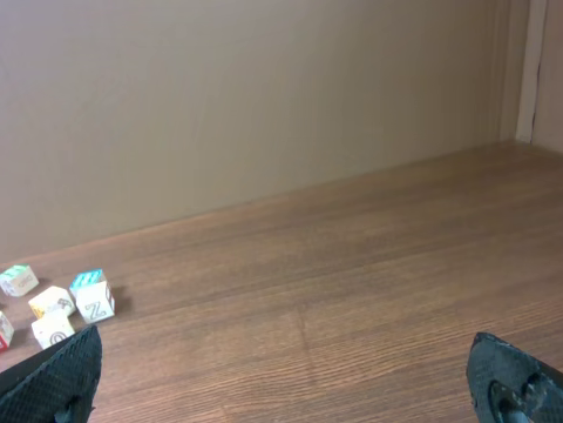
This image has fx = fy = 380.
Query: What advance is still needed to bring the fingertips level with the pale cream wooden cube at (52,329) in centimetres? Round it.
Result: 22
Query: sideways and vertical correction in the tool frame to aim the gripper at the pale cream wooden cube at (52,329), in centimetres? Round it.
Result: left 23 and down 19
